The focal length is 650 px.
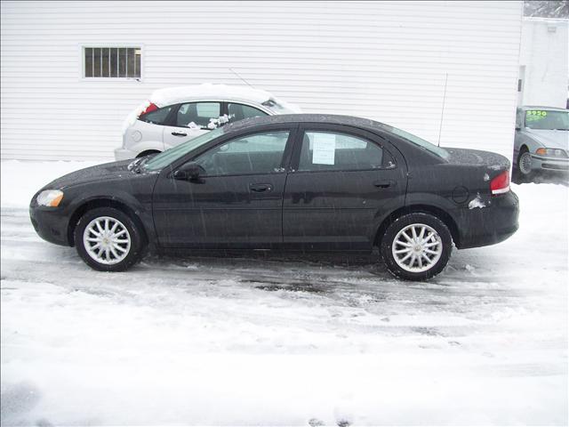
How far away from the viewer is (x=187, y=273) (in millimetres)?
6086

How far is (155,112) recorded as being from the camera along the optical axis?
932 centimetres

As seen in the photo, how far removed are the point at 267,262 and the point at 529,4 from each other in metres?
9.39

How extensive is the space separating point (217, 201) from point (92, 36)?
29.8 ft

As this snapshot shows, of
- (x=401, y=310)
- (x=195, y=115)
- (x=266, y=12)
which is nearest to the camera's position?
(x=401, y=310)

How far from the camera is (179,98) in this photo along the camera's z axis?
9430 millimetres

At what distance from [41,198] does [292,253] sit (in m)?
2.41

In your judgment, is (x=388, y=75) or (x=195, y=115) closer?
(x=195, y=115)

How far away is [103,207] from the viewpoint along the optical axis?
596 centimetres

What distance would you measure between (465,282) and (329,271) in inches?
49.7

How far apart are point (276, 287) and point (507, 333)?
6.39ft

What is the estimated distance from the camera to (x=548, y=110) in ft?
31.4

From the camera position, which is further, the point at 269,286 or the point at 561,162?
the point at 561,162

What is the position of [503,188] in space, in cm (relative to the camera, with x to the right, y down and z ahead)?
(199, -23, 595)

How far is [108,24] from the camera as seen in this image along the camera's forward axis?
13406mm

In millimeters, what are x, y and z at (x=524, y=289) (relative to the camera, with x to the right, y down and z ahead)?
(2159, 685, 5898)

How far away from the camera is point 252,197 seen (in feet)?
19.1

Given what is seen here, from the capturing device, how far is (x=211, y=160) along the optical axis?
5.95 m

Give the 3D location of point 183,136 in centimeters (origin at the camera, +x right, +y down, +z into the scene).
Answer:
(-141, -107, 912)

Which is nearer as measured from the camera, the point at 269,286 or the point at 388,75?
the point at 269,286

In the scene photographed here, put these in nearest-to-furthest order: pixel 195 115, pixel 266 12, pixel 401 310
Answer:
1. pixel 401 310
2. pixel 195 115
3. pixel 266 12

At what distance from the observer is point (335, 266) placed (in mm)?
6445

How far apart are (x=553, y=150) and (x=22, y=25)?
35.1 feet
